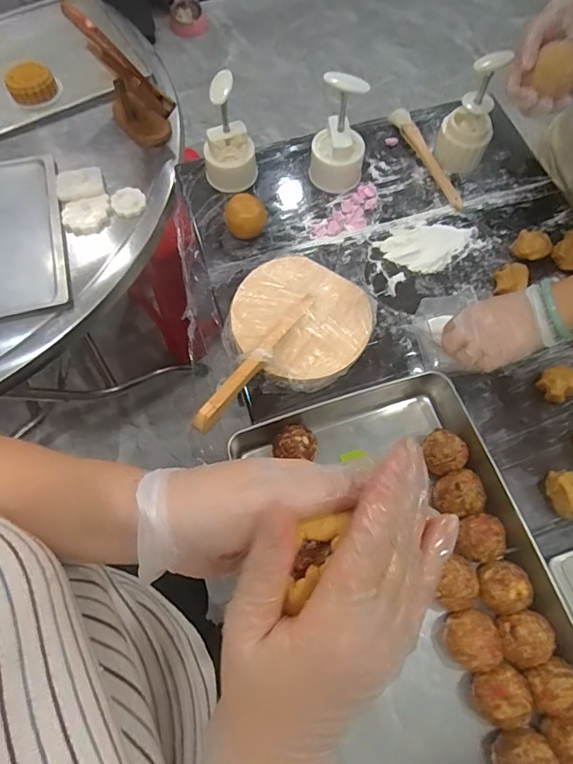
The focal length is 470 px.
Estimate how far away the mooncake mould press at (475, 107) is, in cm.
68.5
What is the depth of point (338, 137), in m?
0.643
